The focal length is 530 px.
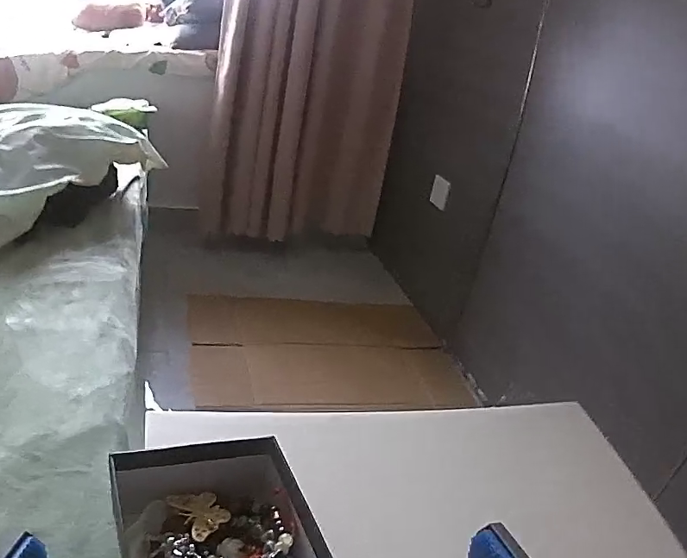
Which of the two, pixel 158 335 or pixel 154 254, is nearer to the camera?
pixel 158 335

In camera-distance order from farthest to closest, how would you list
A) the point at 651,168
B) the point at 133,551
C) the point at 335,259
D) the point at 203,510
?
the point at 335,259, the point at 651,168, the point at 203,510, the point at 133,551

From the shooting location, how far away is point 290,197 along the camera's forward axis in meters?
1.743

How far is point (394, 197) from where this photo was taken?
1817 mm

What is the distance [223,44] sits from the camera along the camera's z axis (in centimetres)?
149.3

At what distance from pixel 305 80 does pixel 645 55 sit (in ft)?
3.369

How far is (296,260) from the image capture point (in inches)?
70.54

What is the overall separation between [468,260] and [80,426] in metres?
1.169

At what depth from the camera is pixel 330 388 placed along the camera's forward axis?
121.1cm

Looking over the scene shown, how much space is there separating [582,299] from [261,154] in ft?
3.488

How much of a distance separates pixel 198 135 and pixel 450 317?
3.243 ft

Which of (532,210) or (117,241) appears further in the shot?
(532,210)

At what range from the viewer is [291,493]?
286 mm

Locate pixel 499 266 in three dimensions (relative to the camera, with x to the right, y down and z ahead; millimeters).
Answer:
(379, -39, 1257)

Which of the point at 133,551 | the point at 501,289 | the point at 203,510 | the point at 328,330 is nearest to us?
the point at 133,551

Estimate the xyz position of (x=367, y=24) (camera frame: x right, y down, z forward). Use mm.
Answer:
(102, -822, 1570)

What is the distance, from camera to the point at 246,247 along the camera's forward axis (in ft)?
5.943

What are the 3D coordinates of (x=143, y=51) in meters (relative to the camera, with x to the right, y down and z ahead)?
(-0.599, -0.759, 1.512)

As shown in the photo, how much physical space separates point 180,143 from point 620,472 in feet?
5.255

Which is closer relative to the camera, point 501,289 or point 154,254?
point 501,289

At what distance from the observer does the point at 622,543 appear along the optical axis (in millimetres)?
364

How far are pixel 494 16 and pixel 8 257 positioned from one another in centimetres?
126.2

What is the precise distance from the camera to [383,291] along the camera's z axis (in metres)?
1.723
